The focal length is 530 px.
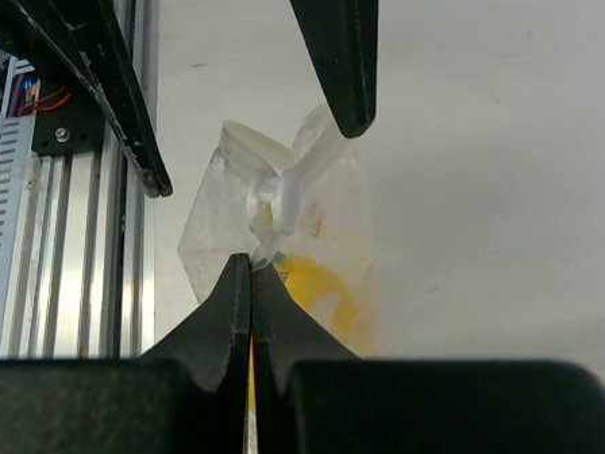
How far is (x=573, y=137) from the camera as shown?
425mm

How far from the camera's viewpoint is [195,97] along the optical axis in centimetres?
48.5

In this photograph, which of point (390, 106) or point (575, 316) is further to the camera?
point (390, 106)

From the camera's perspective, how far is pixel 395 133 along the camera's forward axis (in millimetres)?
445

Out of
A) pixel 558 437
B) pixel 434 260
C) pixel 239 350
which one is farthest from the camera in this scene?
pixel 434 260

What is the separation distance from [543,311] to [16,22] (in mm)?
454

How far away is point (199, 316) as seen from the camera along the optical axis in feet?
0.326

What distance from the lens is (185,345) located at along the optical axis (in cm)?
8.5

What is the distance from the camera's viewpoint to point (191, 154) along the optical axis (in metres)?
0.462

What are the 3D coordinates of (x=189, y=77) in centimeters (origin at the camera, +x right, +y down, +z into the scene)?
(-10.9, -14.4, 49.5)

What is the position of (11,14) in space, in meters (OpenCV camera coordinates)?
(-0.231, -0.169, 0.390)

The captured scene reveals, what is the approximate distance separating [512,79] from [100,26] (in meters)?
0.424

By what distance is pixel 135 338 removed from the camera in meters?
0.405

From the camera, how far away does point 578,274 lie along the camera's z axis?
38.6cm

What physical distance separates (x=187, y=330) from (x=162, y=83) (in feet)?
1.475

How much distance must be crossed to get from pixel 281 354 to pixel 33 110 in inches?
20.26

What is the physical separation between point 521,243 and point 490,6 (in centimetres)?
22.9

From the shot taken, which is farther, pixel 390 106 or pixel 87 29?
pixel 390 106

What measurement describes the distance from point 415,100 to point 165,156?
22.3cm

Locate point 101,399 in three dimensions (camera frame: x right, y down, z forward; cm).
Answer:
(-1.3, 1.1, 3.3)

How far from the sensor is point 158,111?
0.484 meters

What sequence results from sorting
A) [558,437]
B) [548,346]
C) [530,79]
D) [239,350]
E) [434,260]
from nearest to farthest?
[558,437] < [239,350] < [548,346] < [434,260] < [530,79]
